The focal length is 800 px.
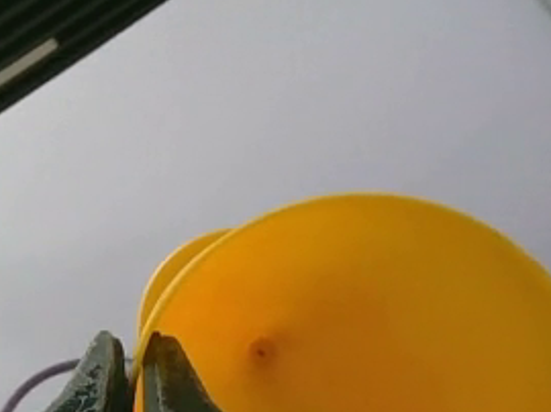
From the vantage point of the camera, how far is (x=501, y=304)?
0.560 ft

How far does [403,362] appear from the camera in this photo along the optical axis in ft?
0.589

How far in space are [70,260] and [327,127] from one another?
0.339m

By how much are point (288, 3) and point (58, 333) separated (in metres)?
0.479

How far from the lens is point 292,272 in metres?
0.178

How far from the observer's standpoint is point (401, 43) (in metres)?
0.960

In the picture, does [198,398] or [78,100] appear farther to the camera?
[78,100]

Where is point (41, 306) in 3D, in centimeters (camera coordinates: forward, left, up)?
(92.1, 27.7, -12.0)

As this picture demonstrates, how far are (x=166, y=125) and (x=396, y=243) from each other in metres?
0.801

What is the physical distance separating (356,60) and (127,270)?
36.2 centimetres

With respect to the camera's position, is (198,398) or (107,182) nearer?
(198,398)

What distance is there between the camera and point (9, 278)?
3.042 ft

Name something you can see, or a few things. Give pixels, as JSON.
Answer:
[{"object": "orange glass", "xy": [390, 351]}]

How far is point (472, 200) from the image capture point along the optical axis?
928 millimetres

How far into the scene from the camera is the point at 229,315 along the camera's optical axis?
17.7 cm

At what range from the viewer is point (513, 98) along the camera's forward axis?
944 millimetres

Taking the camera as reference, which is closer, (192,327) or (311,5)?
(192,327)

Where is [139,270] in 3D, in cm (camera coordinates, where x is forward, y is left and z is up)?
(92.5, 15.9, -7.6)
